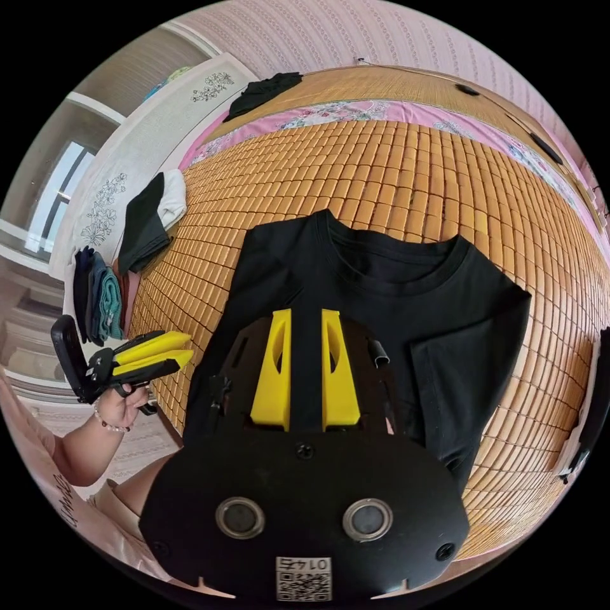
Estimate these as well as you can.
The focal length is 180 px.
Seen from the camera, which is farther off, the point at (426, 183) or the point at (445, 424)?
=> Looks like the point at (426, 183).
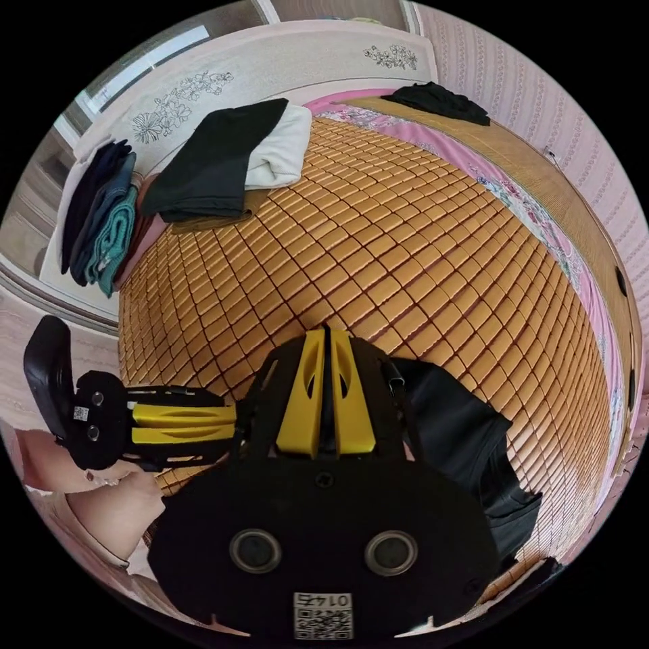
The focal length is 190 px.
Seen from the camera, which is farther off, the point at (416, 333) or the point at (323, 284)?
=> Looks like the point at (323, 284).
